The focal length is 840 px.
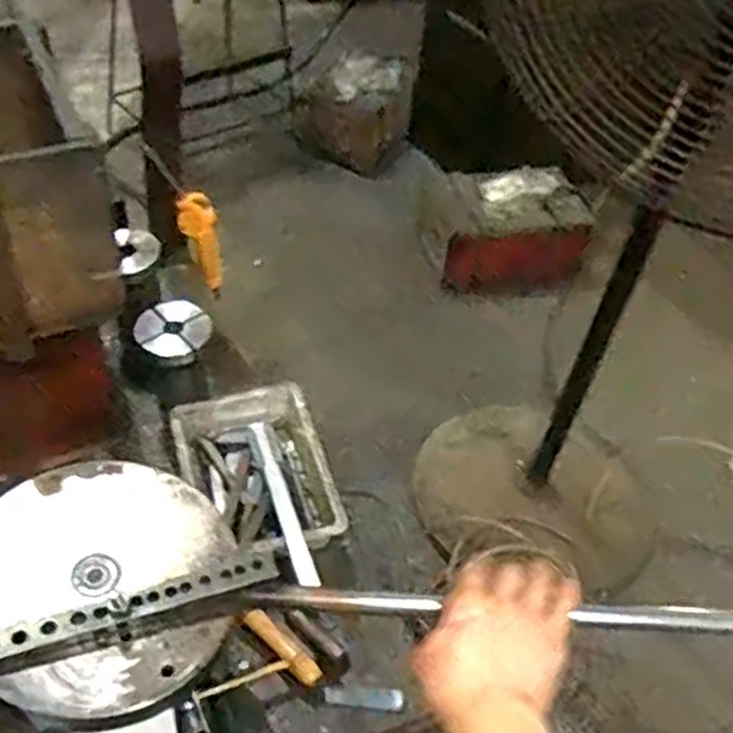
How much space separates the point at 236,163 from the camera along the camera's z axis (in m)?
2.596

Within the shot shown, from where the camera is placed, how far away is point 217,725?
611mm

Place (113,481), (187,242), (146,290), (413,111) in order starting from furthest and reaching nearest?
(413,111) → (187,242) → (146,290) → (113,481)

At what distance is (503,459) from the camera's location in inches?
69.10

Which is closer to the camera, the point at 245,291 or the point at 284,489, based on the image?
the point at 284,489

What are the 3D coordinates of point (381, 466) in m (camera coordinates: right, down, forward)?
(0.029, 0.207, 1.727)

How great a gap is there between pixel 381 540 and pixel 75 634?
1.084m

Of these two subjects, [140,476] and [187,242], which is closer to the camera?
[140,476]

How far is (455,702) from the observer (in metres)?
0.473

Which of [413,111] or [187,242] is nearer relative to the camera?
[187,242]

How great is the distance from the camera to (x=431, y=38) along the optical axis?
8.498ft

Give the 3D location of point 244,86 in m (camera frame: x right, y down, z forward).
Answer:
(-0.407, -0.916, 2.818)

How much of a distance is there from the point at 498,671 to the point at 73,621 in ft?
0.848

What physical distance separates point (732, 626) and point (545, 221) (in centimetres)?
170.1

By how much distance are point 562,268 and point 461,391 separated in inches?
15.57

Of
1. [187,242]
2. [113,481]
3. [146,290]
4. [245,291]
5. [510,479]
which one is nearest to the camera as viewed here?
[113,481]

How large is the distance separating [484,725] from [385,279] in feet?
6.475

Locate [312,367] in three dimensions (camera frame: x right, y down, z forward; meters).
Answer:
(-0.144, 0.003, 2.201)

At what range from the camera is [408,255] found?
2.403 meters

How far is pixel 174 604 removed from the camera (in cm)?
51.6

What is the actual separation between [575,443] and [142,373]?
114.9 cm

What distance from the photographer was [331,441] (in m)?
1.712

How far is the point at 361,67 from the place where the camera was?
8.440 feet
